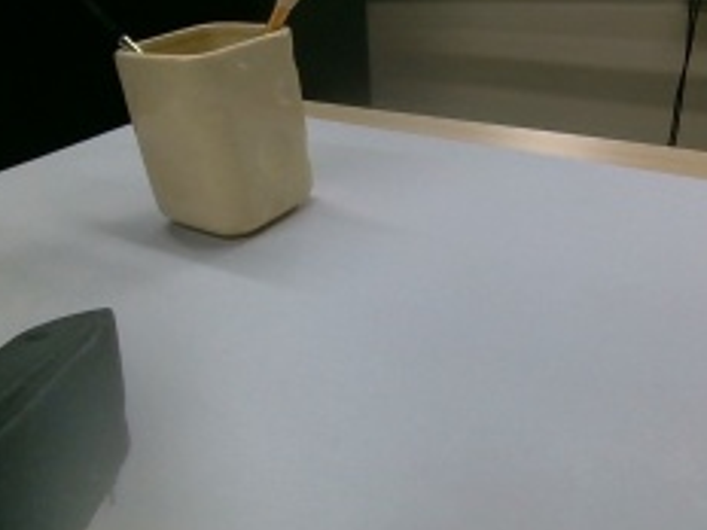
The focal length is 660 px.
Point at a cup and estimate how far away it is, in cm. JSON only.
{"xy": [214, 123], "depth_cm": 35.9}
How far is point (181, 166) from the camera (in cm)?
38.0
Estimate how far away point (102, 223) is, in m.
0.444
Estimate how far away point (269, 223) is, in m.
0.415
